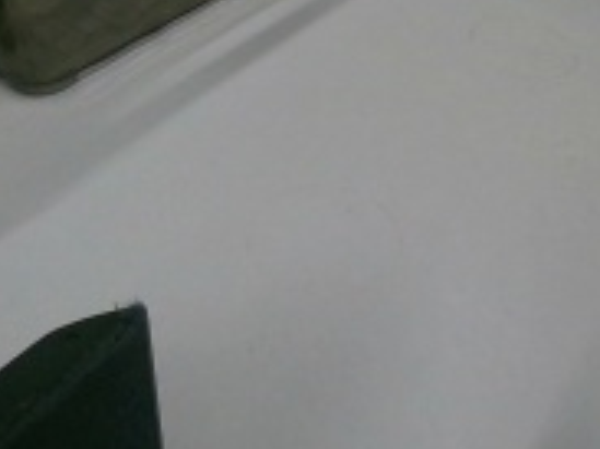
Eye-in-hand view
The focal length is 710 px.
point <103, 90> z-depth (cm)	22.7
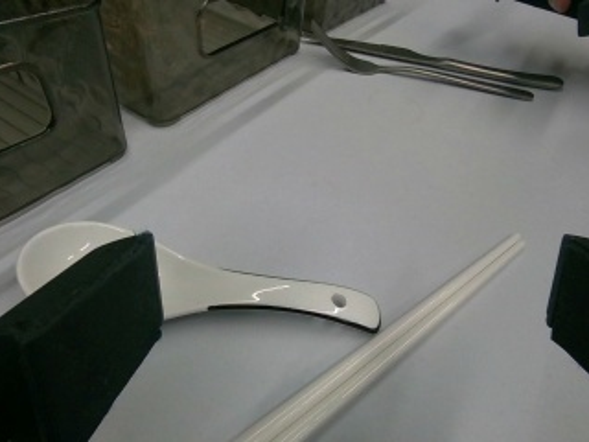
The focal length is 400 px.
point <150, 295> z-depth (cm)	8.1
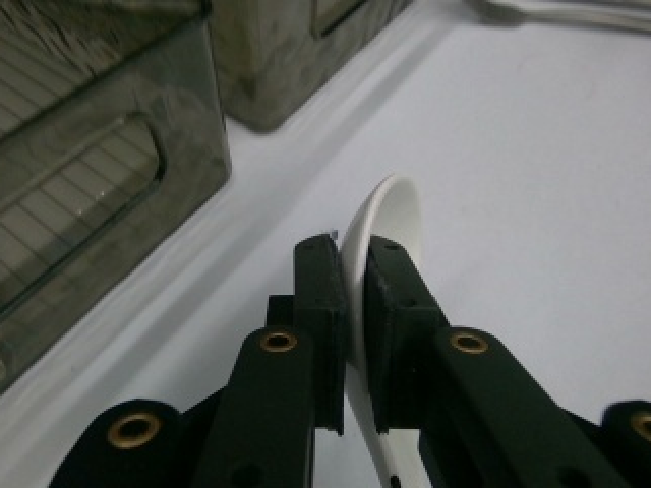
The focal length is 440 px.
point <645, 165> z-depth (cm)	21.4
